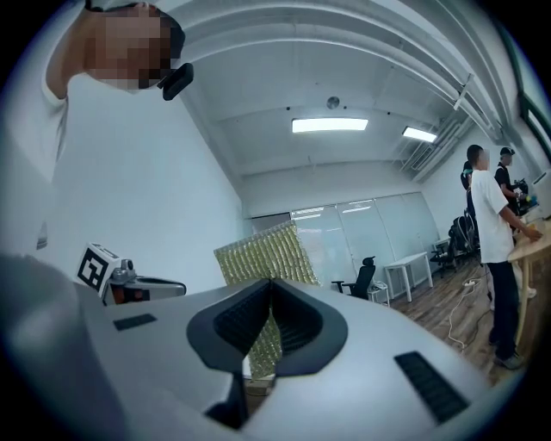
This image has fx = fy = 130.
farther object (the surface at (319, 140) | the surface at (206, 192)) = the surface at (319, 140)
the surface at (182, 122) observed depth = 3.0 ft
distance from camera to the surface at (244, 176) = 11.2 ft
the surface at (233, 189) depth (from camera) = 7.4 ft
